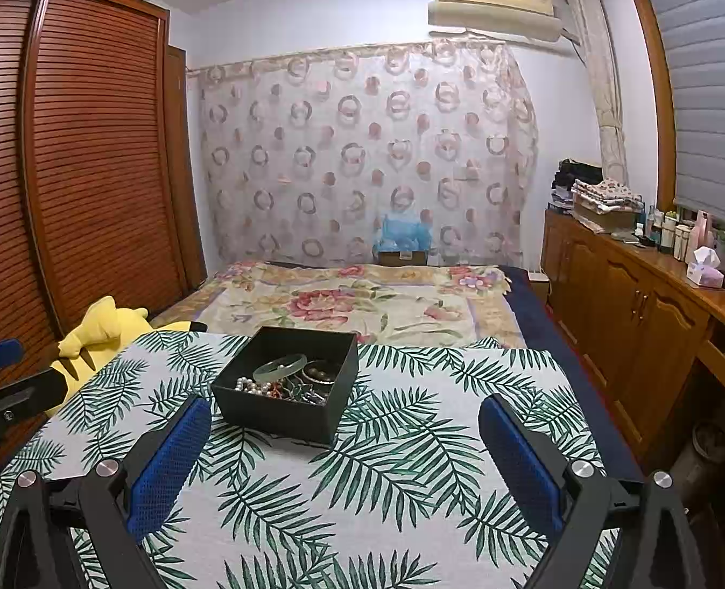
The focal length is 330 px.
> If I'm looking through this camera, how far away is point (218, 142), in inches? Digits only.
81.1
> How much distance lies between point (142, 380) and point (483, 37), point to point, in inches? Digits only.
95.9
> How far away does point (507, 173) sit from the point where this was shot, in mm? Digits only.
1907
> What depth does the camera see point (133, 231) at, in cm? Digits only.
106.6
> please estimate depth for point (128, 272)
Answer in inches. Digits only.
41.2
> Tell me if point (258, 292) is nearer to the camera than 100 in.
Yes.
